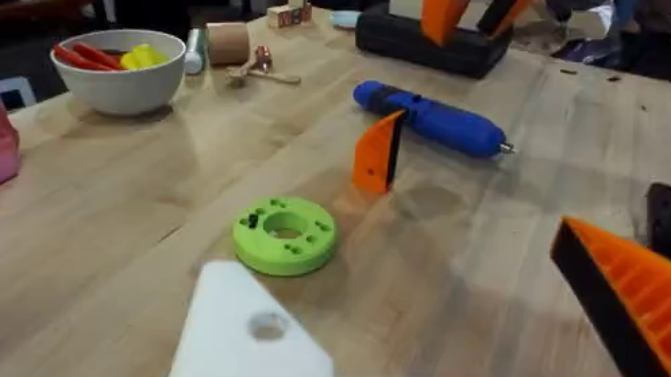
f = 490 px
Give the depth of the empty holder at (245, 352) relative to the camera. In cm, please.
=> 12.3 cm.
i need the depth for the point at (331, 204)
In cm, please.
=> 48.4 cm.
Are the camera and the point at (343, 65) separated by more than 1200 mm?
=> No.
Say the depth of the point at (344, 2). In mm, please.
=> 1795 mm.
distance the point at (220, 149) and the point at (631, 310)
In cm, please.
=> 46.6 cm.
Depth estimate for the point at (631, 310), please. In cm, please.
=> 16.2 cm.
